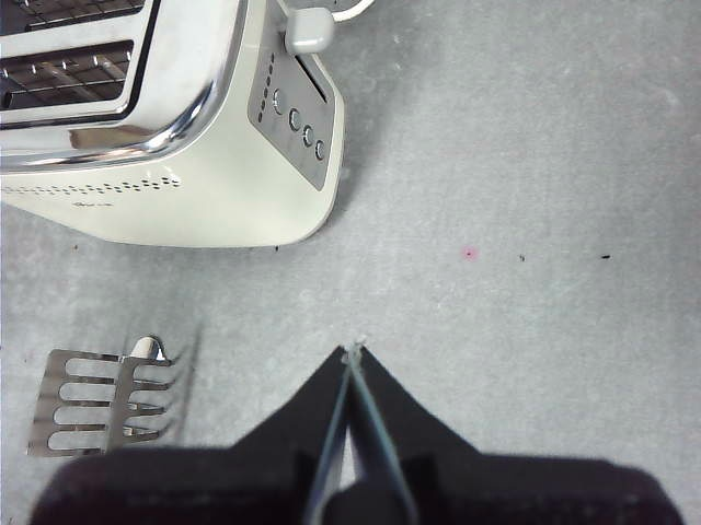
* **TCP aim correction toward the button near (279, 102):** 46 millimetres to the left and 54 millimetres up
